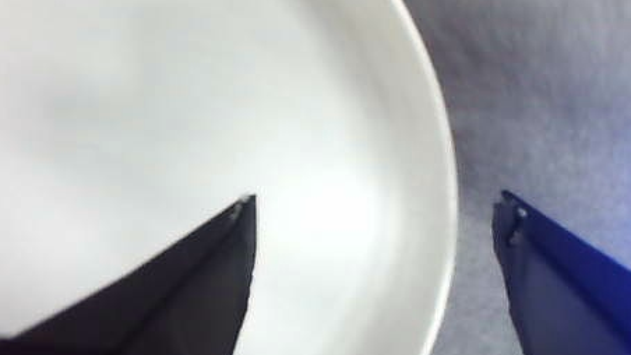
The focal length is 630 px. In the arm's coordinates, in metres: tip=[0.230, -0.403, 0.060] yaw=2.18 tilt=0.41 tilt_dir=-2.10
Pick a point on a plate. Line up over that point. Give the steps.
Plate: pixel (164, 35)
Where the gripper would land: (406, 184)
Error right in the picture ≈ -0.074 m
Error up in the picture ≈ 0.044 m
Picture right, in the arm's axes = (cos(yaw), sin(yaw)) = (cos(2.18), sin(2.18)) = (-0.572, 0.820)
Picture up, in the arm's axes = (-sin(yaw), cos(yaw)) = (-0.820, -0.572)
Move = error right * picture right + error up * picture up = -0.074 * (-0.572, 0.820) + 0.044 * (-0.820, -0.572) = (0.006, -0.086) m
New position = tip + move = (0.230, -0.403) + (0.006, -0.086) = (0.236, -0.489) m
Distance to move = sqrt(0.006^2 + (-0.086)^2) = 0.086 m
Lined up to begin with (within 0.02 m)? 0.086 >= 0.02, so no
